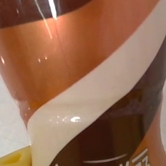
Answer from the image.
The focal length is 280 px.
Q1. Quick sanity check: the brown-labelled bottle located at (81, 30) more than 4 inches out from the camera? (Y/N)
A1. N

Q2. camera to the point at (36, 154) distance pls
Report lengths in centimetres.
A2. 6.9

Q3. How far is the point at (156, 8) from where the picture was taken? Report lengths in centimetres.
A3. 5.9

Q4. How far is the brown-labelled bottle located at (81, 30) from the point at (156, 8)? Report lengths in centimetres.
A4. 1.8

